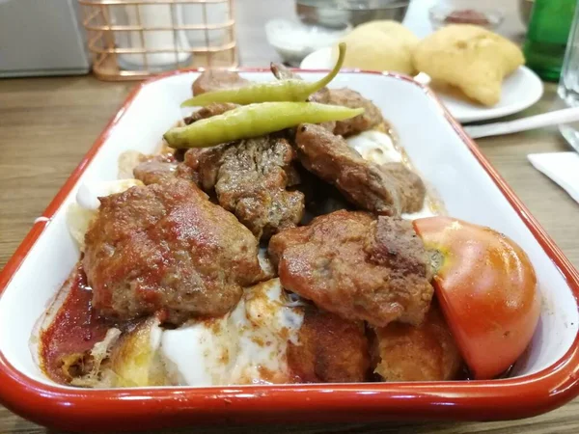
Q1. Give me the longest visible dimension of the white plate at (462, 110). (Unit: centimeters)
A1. 15.6

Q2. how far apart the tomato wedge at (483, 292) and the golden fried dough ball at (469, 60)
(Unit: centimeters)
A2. 23.4

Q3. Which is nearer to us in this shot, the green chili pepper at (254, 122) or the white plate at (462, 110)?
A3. green chili pepper

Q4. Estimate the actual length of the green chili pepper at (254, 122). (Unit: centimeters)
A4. 9.2

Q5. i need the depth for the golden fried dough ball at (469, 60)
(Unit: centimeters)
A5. 49.3

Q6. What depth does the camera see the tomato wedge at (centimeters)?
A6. 30.0

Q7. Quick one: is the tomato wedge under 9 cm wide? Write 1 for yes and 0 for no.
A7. 1

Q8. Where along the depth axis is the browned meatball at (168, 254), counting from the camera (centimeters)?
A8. 31.5

